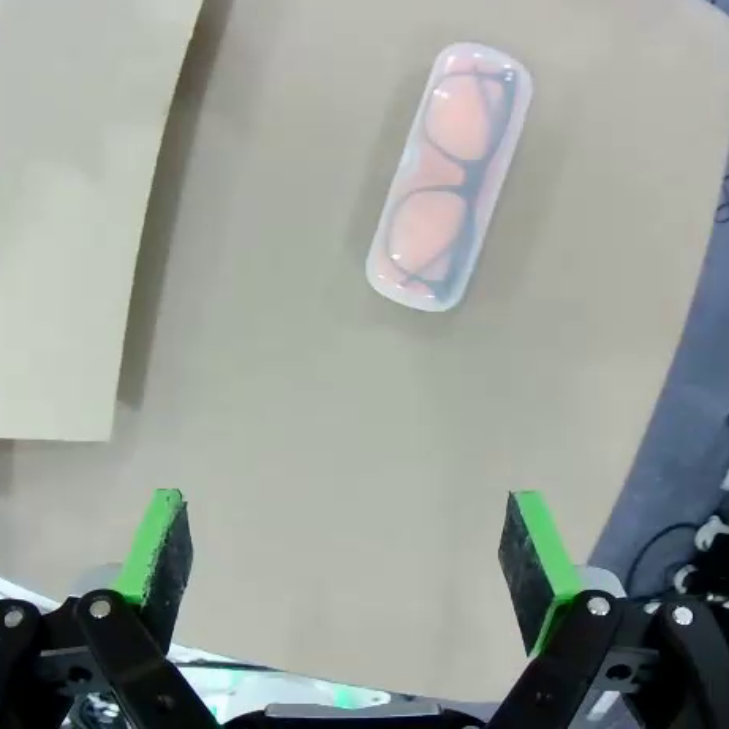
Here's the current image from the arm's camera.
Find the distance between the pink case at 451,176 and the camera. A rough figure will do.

About 0.33 meters.

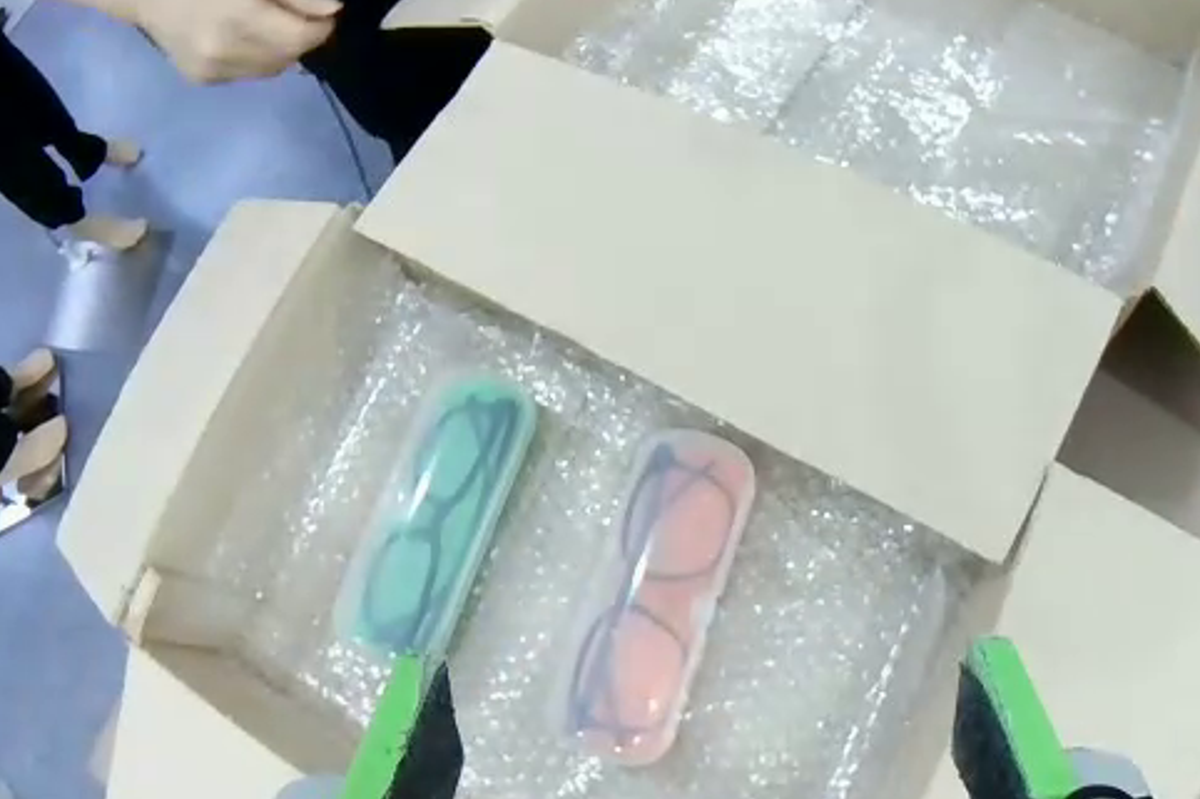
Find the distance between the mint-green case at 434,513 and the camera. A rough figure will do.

About 0.45 meters.

